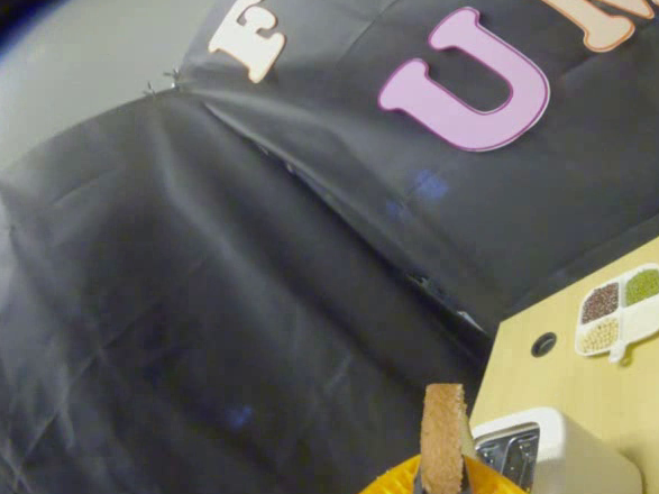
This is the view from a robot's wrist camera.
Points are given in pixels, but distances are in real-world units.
point-to-point distance point 574,393–point 200,323 = 63.3 cm
point 176,325 to point 403,197 straight line = 60.2 cm
range to point 317,235 = 86.4 cm
foreground pick, point 574,393 vs point 403,197 = point 574,393
point 163,462 z distance from camera = 45.7 cm
distance point 317,235 to point 184,320 = 37.5 cm
depth at point 200,323 = 64.2 cm
camera range to point 184,320 = 63.6 cm
